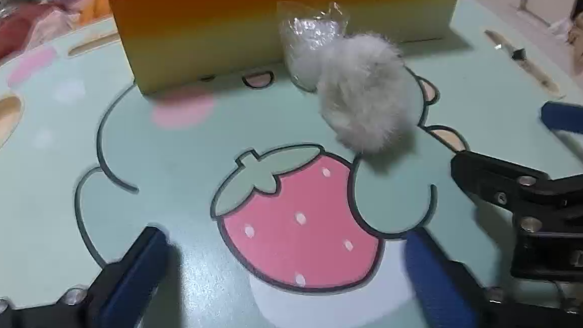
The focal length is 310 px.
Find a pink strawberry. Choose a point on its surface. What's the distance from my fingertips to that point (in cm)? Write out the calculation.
Where the fingertips would meet: pixel (283, 227), depth ≈ 13.1 cm
Pink strawberry: pixel (281, 211), depth ≈ 12.8 cm
Ahead = object depth - fingertip depth = 12.8 - 13.1 = -0.3 cm
Right of the fingertips ≈ -0.1 cm
Down from the fingertips ≈ -0.7 cm
Total distance = √(ahead² + right² + down²) = √((-0.3)² + (-0.1)² + (-0.7)²) = 0.8 cm
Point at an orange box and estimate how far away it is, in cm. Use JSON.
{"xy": [191, 16], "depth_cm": 14.9}
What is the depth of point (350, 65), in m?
0.126
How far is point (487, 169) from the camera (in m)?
0.107
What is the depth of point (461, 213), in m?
0.124
